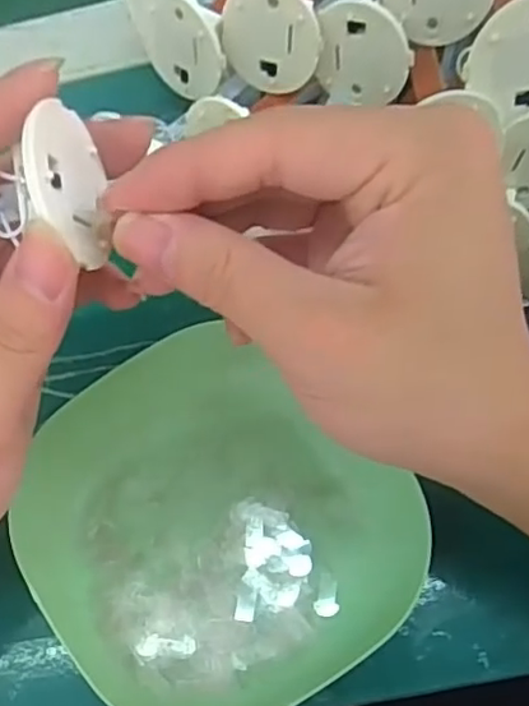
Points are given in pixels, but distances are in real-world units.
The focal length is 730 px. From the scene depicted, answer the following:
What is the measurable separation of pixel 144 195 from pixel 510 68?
144 mm

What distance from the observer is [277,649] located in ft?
0.861

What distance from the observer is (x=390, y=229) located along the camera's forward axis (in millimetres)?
181

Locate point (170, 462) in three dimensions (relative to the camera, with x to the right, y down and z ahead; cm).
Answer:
(-3.9, 4.7, 29.6)

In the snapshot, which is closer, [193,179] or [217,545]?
[193,179]

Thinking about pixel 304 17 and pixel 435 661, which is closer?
pixel 435 661

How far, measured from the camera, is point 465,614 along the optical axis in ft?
0.898

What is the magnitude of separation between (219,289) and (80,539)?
0.465ft

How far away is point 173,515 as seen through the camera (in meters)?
0.290

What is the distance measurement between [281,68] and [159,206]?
0.146 m

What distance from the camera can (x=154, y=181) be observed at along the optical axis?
188 mm

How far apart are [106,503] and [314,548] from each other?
8.6cm

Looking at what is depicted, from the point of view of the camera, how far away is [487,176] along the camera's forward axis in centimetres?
18.5

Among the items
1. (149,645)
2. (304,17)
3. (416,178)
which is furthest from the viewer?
(304,17)

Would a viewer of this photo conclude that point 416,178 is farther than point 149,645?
No

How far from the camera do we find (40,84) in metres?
0.190

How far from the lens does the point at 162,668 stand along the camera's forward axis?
0.858 ft

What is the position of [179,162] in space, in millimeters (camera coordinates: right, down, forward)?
(-21, -41, 186)

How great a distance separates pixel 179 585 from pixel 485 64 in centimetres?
20.7

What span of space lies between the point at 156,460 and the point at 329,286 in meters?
0.140

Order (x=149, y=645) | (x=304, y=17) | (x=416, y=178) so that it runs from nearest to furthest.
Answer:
(x=416, y=178)
(x=149, y=645)
(x=304, y=17)

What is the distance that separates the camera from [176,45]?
1.041 ft

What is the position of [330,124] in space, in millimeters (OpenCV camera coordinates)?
(14, -47, 180)
